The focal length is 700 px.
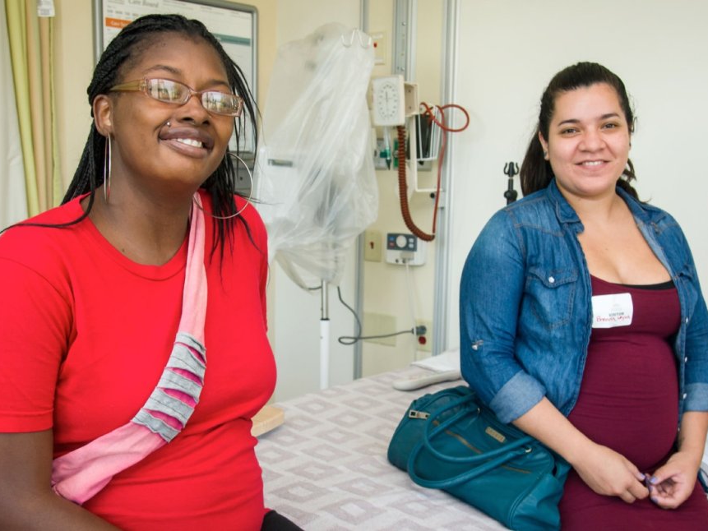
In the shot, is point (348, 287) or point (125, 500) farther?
point (348, 287)

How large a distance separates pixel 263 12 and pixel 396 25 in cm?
81

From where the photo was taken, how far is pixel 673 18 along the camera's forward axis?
2.10 m

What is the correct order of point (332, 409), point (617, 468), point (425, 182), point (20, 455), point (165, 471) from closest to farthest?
1. point (20, 455)
2. point (165, 471)
3. point (617, 468)
4. point (332, 409)
5. point (425, 182)

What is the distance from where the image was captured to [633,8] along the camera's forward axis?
7.11ft

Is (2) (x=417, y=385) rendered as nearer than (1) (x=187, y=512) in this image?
No

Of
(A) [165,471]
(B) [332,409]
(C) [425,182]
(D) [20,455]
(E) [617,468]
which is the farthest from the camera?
(C) [425,182]

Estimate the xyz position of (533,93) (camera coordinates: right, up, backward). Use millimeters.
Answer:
(631, 607, -2431)

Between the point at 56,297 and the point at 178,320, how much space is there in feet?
0.59

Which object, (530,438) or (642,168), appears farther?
(642,168)

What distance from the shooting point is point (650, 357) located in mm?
1384

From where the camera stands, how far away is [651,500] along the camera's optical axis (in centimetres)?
132

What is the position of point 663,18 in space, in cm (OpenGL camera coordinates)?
(95, 76, -211)

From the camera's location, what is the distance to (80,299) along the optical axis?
2.94 feet

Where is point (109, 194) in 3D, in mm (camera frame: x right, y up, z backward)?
(-351, 102, -1013)

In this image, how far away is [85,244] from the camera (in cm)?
94

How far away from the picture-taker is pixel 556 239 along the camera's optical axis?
1.41m

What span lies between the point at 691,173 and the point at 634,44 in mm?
449

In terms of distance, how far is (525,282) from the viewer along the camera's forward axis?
55.6 inches

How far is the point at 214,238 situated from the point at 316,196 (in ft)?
4.05

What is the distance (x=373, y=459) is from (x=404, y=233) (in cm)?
134

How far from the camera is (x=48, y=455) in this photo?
858mm

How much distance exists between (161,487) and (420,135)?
1936 millimetres
